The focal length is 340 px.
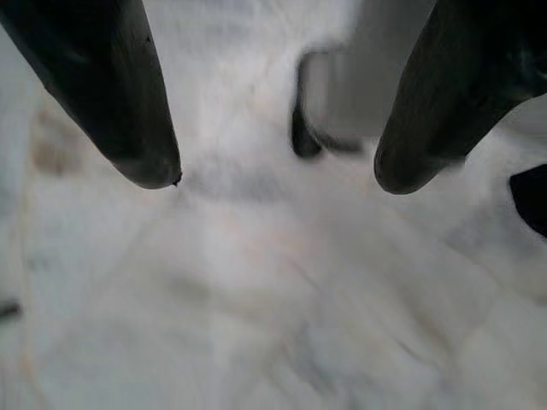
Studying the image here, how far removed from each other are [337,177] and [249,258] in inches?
8.52

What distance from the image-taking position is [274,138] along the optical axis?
0.613 meters

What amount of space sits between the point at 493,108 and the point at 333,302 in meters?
0.584

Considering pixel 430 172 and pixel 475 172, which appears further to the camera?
pixel 475 172

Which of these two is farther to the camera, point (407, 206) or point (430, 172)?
point (407, 206)

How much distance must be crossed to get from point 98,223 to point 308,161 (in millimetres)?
390

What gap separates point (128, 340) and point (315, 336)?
33.5 centimetres

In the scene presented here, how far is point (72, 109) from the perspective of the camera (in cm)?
6.9

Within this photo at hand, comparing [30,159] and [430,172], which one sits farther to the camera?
[30,159]

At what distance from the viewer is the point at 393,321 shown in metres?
0.621

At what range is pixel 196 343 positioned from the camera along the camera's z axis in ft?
1.993

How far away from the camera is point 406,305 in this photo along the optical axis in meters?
0.622

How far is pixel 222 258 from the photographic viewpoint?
61.5cm

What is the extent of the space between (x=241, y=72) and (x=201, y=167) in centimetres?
18.5

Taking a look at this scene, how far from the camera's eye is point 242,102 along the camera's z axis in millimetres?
609

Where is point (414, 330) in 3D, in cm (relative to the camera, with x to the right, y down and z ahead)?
(25.9, 22.0, 62.3)

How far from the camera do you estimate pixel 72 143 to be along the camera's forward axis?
589 mm

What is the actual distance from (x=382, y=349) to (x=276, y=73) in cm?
53.5

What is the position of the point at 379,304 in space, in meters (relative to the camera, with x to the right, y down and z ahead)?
(0.193, 0.170, 0.620)

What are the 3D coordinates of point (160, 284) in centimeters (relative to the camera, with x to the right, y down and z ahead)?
(-20.4, 13.1, 61.1)

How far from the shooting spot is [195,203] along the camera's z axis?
611 millimetres
